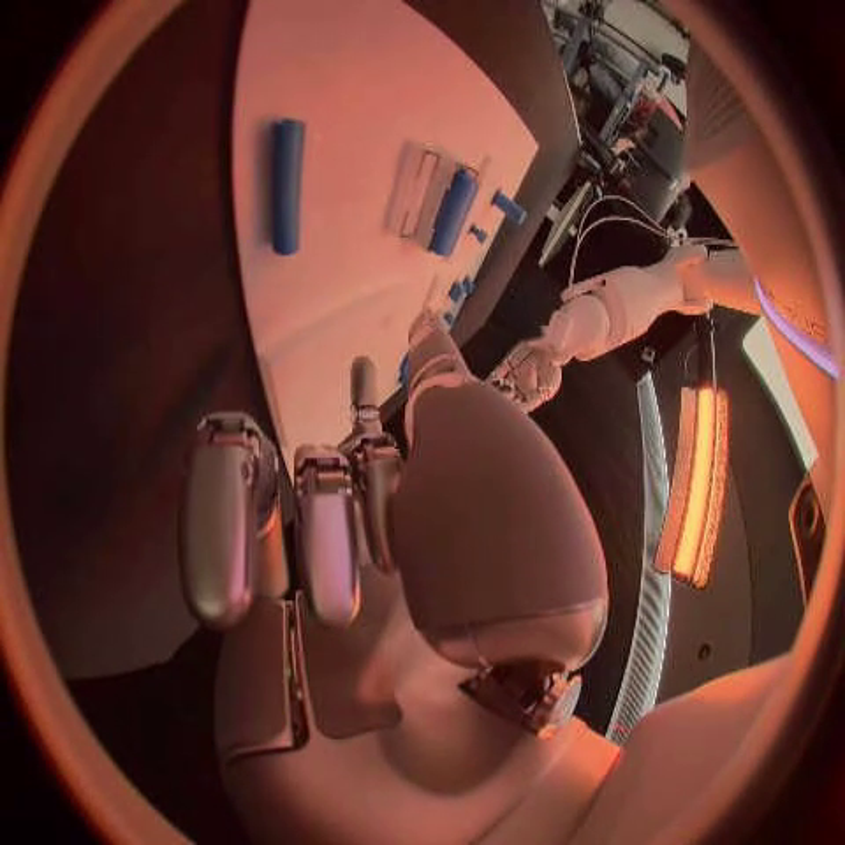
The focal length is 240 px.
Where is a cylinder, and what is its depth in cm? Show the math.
Pixel: (455, 210)
Opposite edges: (437, 252), (470, 169)
Span in the image = √((470 − 437)² + (252 − 169)²) = 89 px
Actual span ≈ 6.5 cm
Depth = focal length × actual span ÷ span in the image = 240 × 6.5 ÷ 89 = 17.5 cm
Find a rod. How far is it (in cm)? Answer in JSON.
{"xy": [282, 185], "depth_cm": 7.2}
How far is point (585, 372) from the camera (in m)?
1.65
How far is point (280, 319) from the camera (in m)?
0.14
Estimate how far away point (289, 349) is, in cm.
16.0
